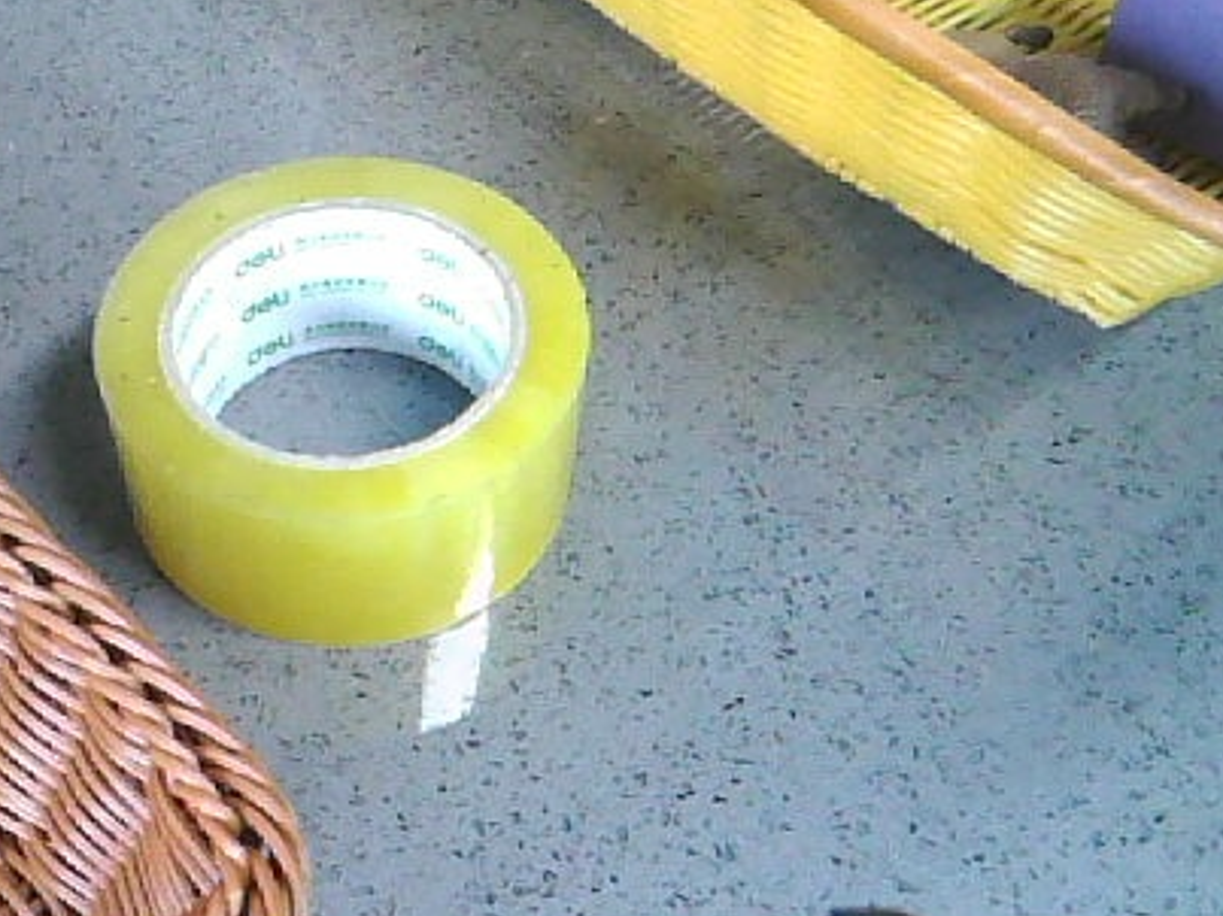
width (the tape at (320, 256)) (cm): 11
